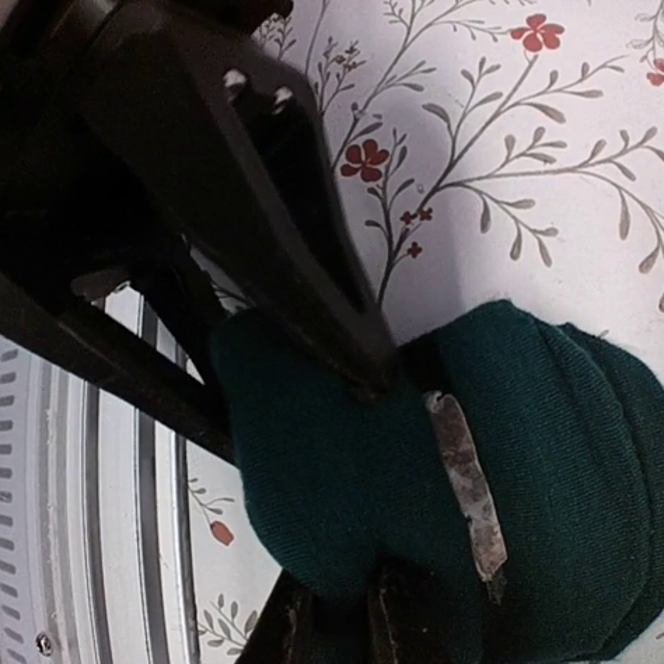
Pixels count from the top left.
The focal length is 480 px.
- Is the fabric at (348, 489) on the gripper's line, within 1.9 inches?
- yep
